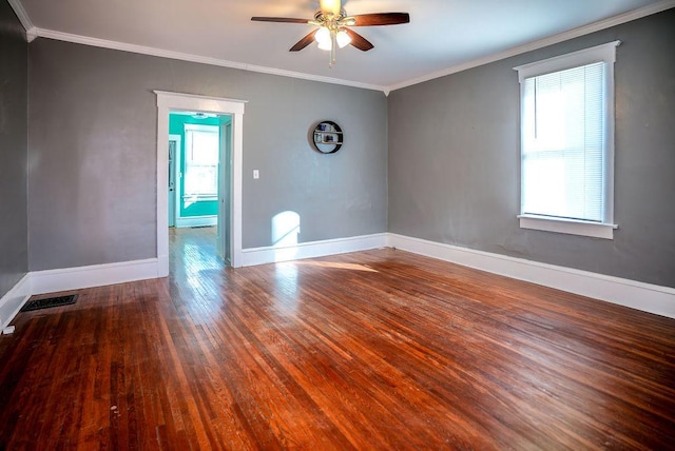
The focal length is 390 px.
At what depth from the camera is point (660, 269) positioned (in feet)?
11.5

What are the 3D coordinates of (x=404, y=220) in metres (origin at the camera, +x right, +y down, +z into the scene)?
(1.12, -0.08, 6.46)

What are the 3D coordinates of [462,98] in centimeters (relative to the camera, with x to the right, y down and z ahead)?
(172, -175, 532)

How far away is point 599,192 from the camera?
153 inches

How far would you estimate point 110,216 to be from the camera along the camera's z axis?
4434 millimetres

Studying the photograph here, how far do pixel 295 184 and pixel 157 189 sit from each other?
75.1 inches

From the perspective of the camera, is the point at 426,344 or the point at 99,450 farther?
the point at 426,344

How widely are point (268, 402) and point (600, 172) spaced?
3792mm

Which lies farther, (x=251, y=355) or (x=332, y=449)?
(x=251, y=355)

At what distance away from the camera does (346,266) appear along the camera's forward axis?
5.46 metres

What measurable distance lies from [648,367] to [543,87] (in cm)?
306

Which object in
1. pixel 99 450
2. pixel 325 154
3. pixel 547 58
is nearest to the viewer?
pixel 99 450

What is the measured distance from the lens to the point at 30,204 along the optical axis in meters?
3.98

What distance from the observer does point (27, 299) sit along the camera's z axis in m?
3.84

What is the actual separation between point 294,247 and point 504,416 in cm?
416

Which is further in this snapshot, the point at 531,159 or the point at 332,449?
the point at 531,159

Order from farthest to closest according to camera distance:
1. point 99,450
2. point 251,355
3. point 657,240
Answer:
point 657,240 > point 251,355 > point 99,450

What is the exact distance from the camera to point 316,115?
590cm

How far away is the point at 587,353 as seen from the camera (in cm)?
274

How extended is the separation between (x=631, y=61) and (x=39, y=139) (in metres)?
5.89

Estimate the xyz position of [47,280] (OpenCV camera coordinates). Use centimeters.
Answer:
(-309, 59, 411)

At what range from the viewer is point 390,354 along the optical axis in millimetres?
2742

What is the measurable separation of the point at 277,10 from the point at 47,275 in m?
3.61
